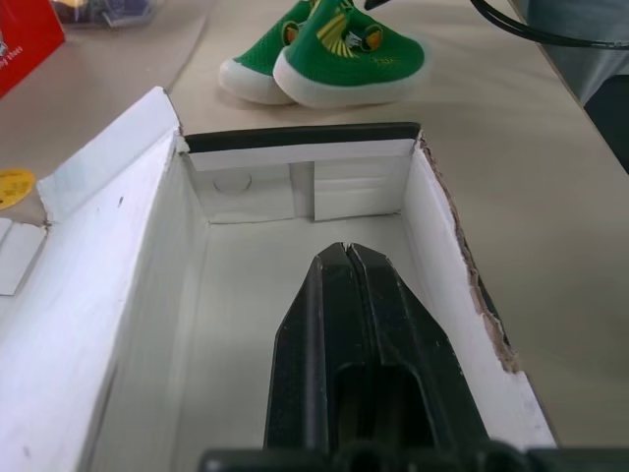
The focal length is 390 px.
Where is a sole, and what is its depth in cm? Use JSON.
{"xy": [243, 83], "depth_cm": 24.5}
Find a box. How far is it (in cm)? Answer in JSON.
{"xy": [147, 312], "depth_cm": 11.9}
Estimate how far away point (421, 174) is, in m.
0.161
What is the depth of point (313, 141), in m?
0.162
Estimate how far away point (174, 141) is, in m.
0.156
